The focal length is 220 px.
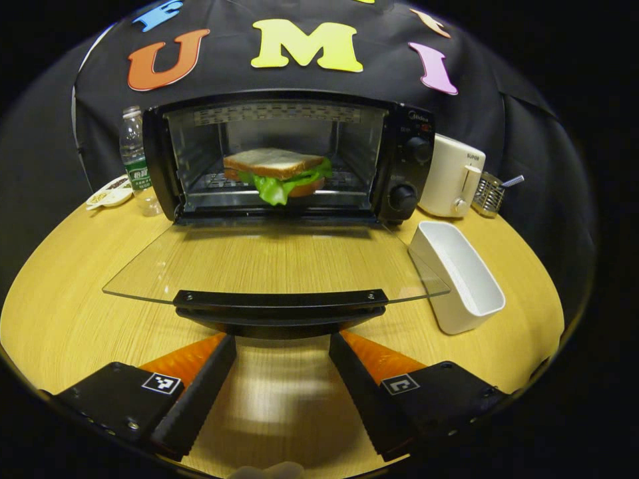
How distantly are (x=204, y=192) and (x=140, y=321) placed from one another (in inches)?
7.63

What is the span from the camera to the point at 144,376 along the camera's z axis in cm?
4.9

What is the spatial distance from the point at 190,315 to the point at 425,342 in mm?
193

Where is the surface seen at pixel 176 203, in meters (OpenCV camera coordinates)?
(-0.178, -0.054, 0.221)

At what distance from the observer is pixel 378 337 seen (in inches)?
6.38

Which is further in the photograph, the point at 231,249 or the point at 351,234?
the point at 351,234

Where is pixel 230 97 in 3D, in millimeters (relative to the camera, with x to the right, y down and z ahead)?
(-77, -156, 146)

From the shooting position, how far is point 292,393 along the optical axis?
0.12 metres

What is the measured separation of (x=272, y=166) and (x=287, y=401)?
10.16 inches

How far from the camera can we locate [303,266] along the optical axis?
22.2 centimetres

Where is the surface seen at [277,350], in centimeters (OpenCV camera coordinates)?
(-3.0, 10.0, 14.5)

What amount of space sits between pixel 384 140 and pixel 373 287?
0.581 ft

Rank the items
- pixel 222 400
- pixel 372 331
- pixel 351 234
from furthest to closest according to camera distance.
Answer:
pixel 351 234, pixel 372 331, pixel 222 400

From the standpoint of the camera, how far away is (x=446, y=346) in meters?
0.15

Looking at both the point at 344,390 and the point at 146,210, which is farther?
the point at 146,210

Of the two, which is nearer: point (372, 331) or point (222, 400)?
point (222, 400)

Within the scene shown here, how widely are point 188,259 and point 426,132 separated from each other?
322mm

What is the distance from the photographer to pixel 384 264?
0.23 metres

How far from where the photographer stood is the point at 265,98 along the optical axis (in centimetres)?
15.5

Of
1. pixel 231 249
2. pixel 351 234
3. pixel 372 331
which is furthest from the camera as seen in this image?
pixel 351 234

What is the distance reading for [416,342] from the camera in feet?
0.52

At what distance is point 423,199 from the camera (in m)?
0.32

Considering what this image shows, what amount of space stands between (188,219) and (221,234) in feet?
0.16
